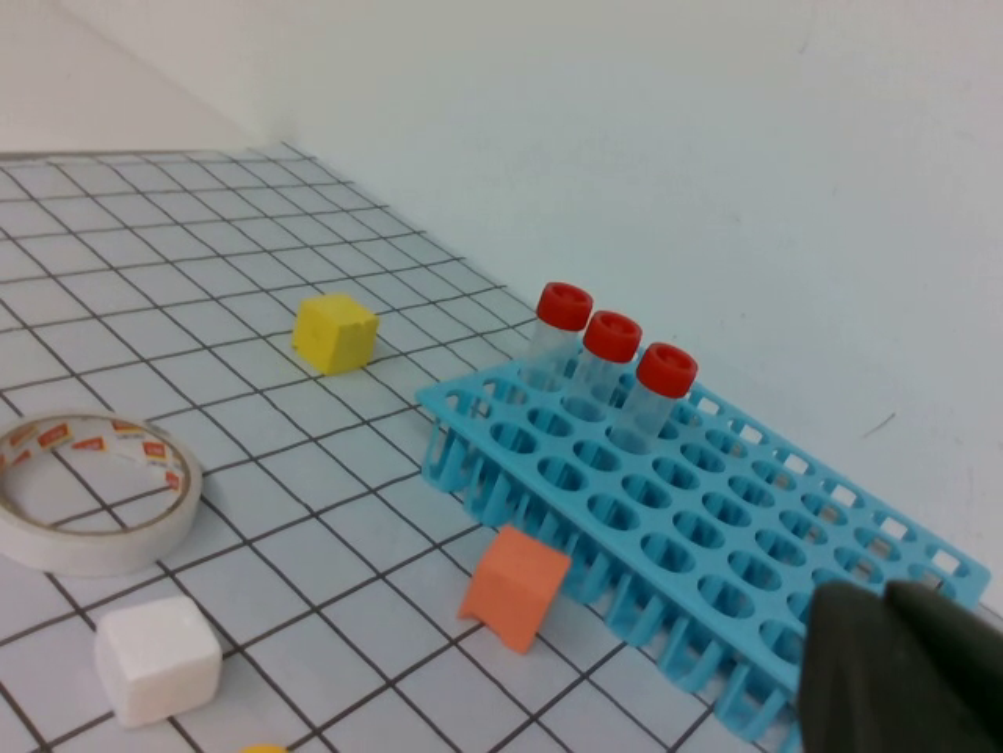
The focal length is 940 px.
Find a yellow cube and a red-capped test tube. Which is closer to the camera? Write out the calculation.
Yellow cube: at (336, 328), depth: about 54.3 cm
Red-capped test tube: at (666, 369), depth: about 48.1 cm
Depths: 48.1 < 54.3
Closer: red-capped test tube
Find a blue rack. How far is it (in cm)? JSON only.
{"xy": [709, 534], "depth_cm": 47.3}
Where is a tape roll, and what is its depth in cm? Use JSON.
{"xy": [36, 545], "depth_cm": 37.2}
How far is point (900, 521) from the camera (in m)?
0.539
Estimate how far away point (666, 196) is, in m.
0.666
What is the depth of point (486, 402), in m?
0.501
